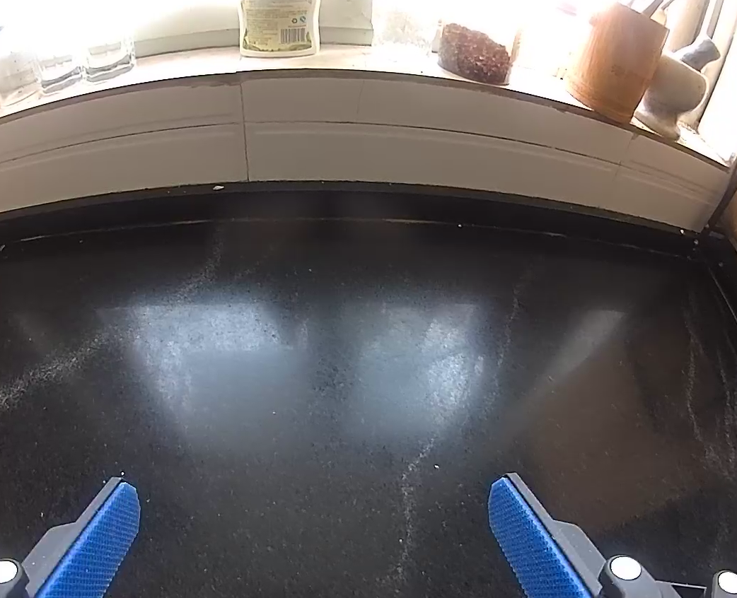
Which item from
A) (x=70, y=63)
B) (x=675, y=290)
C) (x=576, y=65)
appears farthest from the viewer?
(x=675, y=290)

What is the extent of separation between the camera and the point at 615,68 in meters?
0.36

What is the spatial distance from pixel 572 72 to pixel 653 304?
293mm

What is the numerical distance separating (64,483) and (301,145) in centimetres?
37.9

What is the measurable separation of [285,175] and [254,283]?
127 millimetres

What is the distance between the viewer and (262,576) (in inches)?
9.49

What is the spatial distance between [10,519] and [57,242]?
0.33m

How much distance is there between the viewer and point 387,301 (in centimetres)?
40.8

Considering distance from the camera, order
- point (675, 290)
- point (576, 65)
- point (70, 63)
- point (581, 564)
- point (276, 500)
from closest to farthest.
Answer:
point (581, 564) → point (276, 500) → point (70, 63) → point (576, 65) → point (675, 290)

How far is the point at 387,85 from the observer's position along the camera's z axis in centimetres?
38.0

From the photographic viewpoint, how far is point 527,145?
17.28 inches

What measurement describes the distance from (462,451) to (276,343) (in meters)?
0.18

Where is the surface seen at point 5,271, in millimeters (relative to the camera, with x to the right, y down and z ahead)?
(-423, -50, 383)

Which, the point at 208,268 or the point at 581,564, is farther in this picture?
the point at 208,268

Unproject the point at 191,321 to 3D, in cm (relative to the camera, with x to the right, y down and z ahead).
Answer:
(-15.8, 1.8, 36.7)

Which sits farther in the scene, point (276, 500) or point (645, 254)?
point (645, 254)

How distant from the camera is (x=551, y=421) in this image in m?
0.35

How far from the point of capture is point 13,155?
1.136 feet

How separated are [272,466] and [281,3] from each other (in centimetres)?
40.0

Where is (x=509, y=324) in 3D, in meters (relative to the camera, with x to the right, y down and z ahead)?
(0.138, 0.021, 0.411)

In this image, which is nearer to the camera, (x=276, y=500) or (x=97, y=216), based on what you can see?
(x=276, y=500)

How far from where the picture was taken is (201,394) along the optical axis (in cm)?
32.3

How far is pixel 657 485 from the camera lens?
0.32 m
